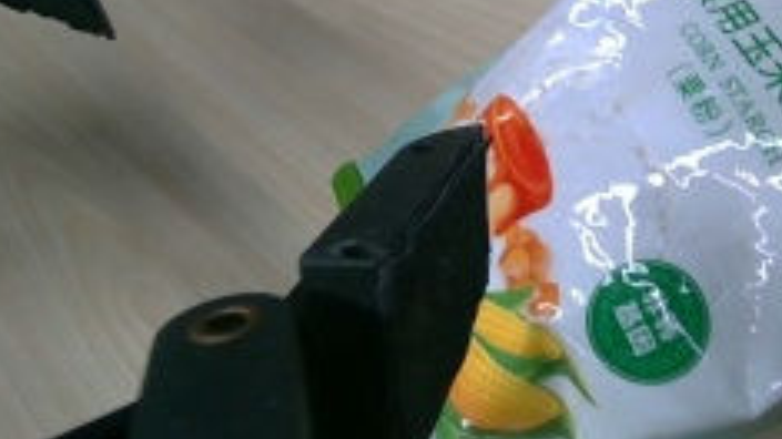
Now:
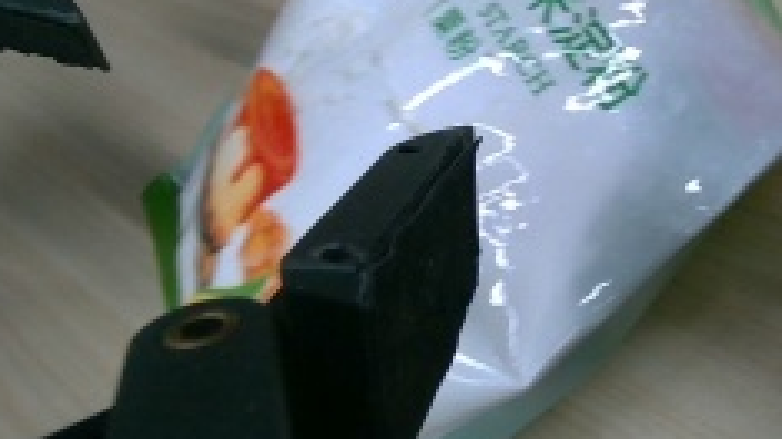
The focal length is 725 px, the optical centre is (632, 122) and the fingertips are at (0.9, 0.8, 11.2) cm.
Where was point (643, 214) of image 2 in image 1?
out of view
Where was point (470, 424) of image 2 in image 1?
out of view
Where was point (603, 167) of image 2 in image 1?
out of view
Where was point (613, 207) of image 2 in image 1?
out of view
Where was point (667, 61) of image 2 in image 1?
out of view
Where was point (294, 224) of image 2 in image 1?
[552, 245]
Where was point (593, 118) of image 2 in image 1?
out of view
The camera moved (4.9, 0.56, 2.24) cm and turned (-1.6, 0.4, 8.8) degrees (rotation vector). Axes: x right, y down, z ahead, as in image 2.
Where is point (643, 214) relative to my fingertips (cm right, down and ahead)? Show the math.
In image 1: out of view, so can't triangulate
Depth: about 12.1 cm
Right of the camera = (x - centre x) * depth / focal length = (643 - 632) * 12.1 / 725 = 0.2 cm
Down from the camera = (y - centre y) * depth / focal length = (214 - 122) * 12.1 / 725 = 1.5 cm
From the fingertips = (right, down, depth) - fingertips = (0.2, 1.5, 12.1) - (0.9, 0.8, 11.2) = (-0.7, 0.7, 0.9) cm
If I closed now, would that point be between the fingertips? maybe
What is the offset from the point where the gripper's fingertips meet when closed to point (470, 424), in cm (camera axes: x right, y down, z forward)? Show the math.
In image 1: out of view, so can't triangulate
Depth: about 12.6 cm
Right of the camera = (x - centre x) * depth / focal length = (470 - 632) * 12.6 / 725 = -2.8 cm
Down from the camera = (y - centre y) * depth / focal length = (424 - 122) * 12.6 / 725 = 5.2 cm
From the fingertips = (right, down, depth) - fingertips = (-2.8, 5.2, 12.6) - (0.9, 0.8, 11.2) = (-3.7, 4.4, 1.4) cm
If I closed now, would that point be between the fingertips? no
